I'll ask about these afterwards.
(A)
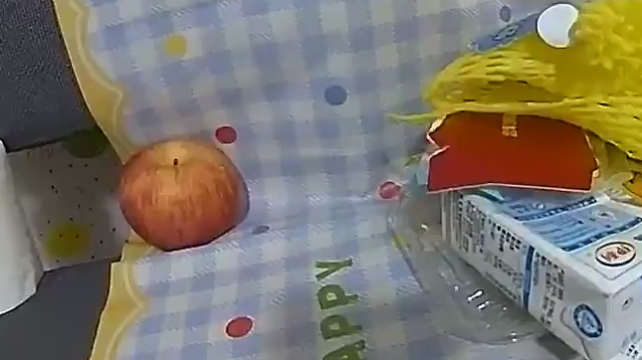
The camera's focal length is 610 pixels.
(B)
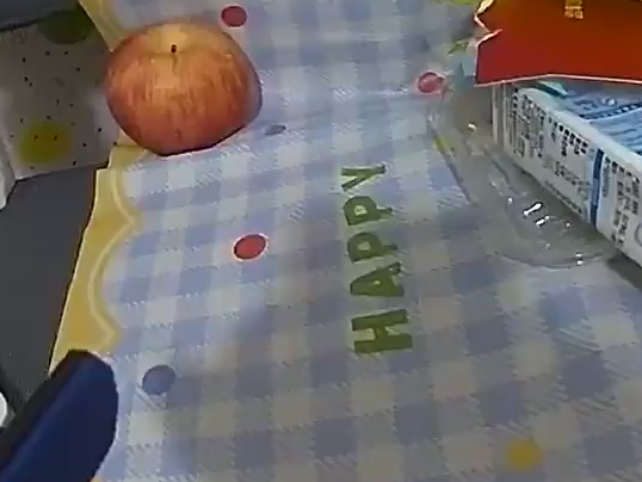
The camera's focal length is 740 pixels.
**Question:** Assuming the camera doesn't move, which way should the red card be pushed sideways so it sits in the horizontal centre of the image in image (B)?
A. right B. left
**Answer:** B.

